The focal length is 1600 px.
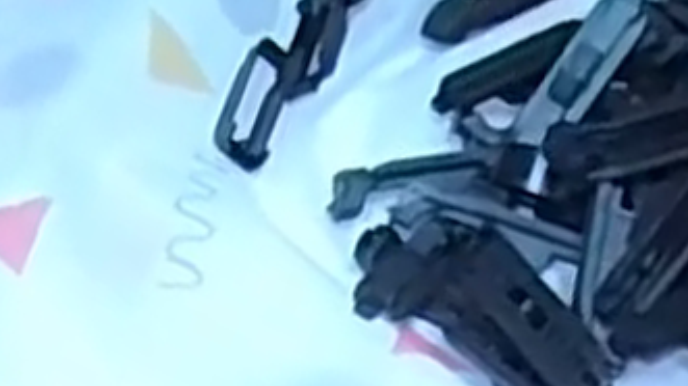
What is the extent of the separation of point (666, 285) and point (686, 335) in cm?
1.5

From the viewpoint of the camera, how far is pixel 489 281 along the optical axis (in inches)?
18.57

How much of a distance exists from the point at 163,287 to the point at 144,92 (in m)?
0.07

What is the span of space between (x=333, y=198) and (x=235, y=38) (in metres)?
0.07

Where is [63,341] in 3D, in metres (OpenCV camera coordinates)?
(-0.079, 0.042, 0.447)

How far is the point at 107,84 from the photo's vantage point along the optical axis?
50.6 cm

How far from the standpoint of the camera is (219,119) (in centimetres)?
52.8

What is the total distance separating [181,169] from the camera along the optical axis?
50.5 centimetres

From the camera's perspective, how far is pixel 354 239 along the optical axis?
50.5cm

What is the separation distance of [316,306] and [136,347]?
0.06 meters

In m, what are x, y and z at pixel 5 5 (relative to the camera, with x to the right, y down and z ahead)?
(-0.114, -0.063, 0.535)

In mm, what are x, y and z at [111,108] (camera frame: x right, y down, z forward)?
(-73, -27, 503)

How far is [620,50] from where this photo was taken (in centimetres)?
51.2

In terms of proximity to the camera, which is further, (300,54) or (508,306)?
(300,54)

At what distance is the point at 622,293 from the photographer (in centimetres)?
45.9

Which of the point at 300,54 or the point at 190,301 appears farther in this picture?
the point at 300,54

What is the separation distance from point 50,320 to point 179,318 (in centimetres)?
3.7

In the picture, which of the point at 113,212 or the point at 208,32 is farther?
the point at 208,32

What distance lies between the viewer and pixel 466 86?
1.751 ft

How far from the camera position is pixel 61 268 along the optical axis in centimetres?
46.0
